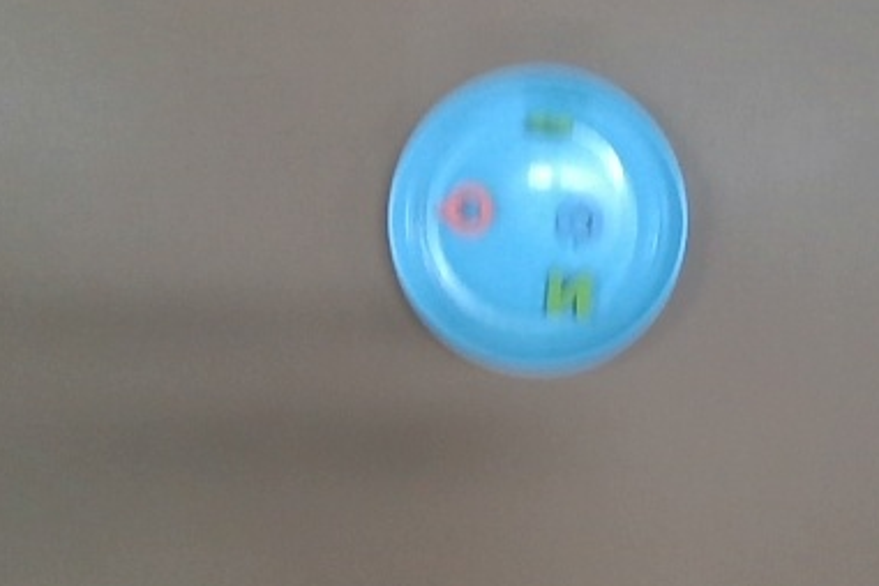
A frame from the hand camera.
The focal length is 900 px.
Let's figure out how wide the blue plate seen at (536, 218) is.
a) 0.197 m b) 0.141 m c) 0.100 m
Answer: a
